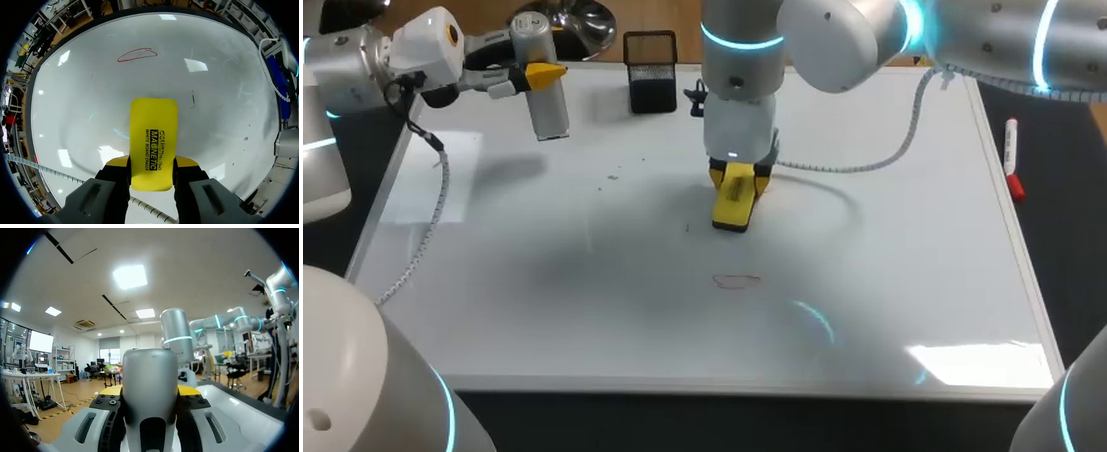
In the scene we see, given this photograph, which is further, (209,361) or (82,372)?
(82,372)

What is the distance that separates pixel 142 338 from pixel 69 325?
150.42 inches

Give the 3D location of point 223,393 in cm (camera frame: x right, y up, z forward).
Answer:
(42.0, -29.3, 41.7)

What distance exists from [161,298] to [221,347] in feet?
13.52

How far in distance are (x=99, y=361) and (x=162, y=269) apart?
16.982ft

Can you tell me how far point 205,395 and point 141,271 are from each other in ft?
6.73

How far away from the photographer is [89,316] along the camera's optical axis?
2981 mm

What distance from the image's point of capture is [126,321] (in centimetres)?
392.3

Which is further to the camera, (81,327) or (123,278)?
(81,327)

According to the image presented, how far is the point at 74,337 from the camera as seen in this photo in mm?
3849

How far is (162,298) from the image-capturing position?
8.606 feet

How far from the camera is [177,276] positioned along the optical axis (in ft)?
5.71

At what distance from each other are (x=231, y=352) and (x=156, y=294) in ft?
13.97

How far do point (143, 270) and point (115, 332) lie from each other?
391.2 centimetres

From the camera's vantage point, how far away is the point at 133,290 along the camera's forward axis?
2.16 metres

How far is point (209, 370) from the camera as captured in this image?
6.729 feet

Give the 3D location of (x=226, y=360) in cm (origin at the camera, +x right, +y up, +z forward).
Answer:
(354.4, -79.8, 365.7)

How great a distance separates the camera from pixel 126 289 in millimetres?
2084

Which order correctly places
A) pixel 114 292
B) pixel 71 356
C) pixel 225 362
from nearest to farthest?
pixel 225 362 → pixel 114 292 → pixel 71 356

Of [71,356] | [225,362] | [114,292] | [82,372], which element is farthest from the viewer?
[82,372]

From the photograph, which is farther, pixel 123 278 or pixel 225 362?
pixel 225 362

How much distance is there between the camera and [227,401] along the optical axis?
1.002 feet

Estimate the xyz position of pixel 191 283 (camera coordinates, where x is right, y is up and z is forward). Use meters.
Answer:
(0.953, 1.447, 1.942)
